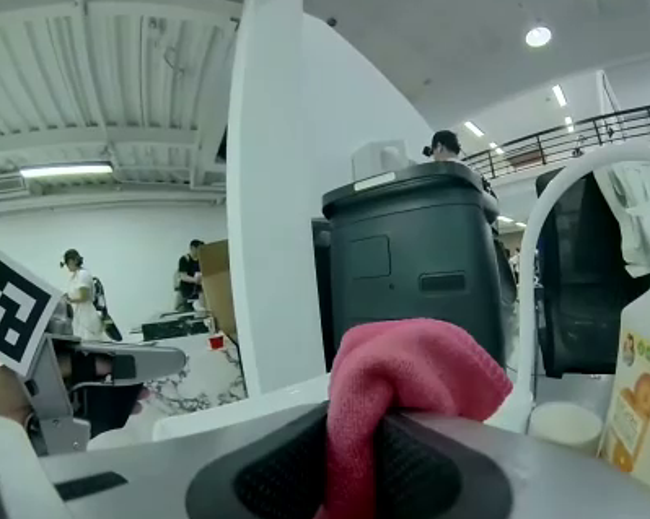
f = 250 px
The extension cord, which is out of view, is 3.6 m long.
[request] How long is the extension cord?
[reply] The extension cord is 3.6 m long.
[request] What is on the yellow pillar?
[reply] The pillar is white, not yellow.
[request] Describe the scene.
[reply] A gripper's view shows a large indoor space with white walls, a white pillar and bright ceiling lights. A big dark bin stands beyond the gripper, and several people are in the background. There is also a black-and-white square marker on the left and a railing at the upper right.
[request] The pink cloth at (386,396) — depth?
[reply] Looks like 0.09 m.
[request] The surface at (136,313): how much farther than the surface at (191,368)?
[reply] The surface at (136,313) is farther by 2.19 m.
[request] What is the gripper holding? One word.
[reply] Cloth
